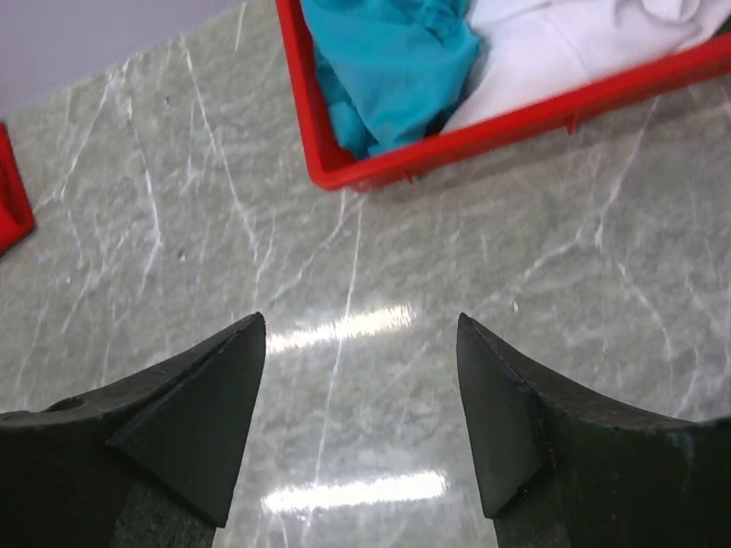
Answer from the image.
<question>I need the approach-axis distance from the fingertips to the teal cloth seen at (x=394, y=59). [millimetres]</question>
<answer>274 millimeters.</answer>
<question>Are you pointing at the teal cloth seen at (x=394, y=59) closely enough that the miss is under 19 millimeters? True or false?</question>
<answer>False.</answer>
